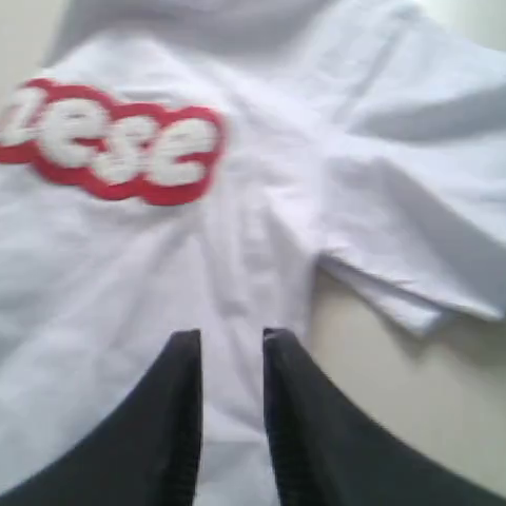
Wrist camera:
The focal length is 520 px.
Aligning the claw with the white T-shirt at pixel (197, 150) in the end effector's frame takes 1.8 centimeters left and 0.6 centimeters up.
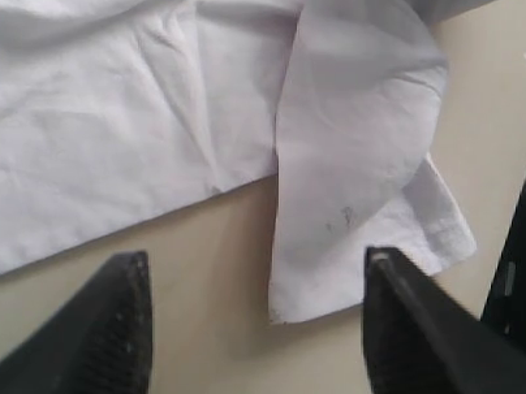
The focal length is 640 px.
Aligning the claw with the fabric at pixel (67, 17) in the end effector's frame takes 8.4 centimeters left and 1.5 centimeters up.
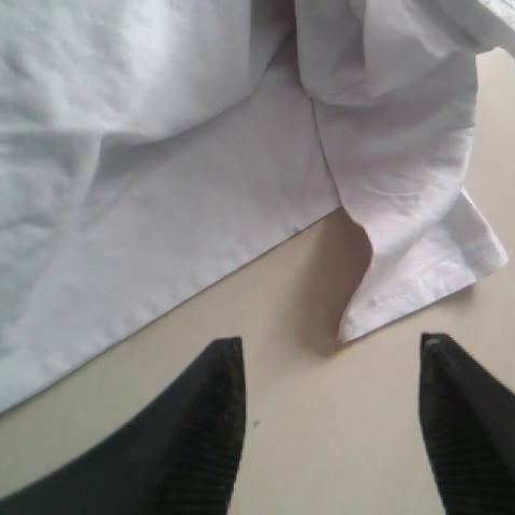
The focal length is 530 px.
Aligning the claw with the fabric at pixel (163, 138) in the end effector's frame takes 8.8 centimeters left and 2.0 centimeters up.
